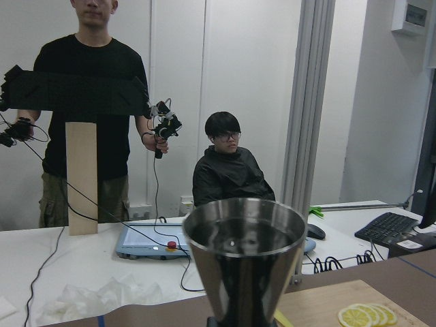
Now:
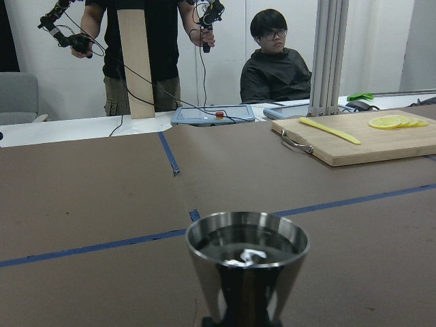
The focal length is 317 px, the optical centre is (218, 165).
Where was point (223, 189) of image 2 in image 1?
out of view
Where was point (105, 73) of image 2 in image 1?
[45, 169]
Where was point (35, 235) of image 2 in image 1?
out of view
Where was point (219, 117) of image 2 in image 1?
[170, 248]
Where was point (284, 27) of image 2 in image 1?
[238, 130]
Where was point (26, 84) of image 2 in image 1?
out of view
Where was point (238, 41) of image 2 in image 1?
[192, 129]
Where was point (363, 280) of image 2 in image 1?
out of view
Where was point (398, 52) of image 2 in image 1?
[339, 154]
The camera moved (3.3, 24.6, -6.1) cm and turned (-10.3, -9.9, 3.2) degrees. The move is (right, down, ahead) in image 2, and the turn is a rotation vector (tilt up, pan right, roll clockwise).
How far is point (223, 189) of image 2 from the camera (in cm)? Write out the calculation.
Match in image 1: out of view, so can't triangulate
Estimated depth ~ 42.5 cm
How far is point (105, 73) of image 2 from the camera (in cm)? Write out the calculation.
Match in image 1: (45, 169)
Lens distortion: small
With the camera's turn undone = (45, 169) rotated by (10.3, 9.9, -3.2) degrees = (108, 121)
Shift in y = 121 - 73 = 48 px
Pixels from centre = 121 - 165 = -44 px
Depth = (focal length * move down - pixels from centre * move ahead) / shift = (317 * 24.6 - (-44) * (-6.1)) / 48 = (7798.2 - 268.4) / 48 = 7529.8 / 48 = 156.9 cm
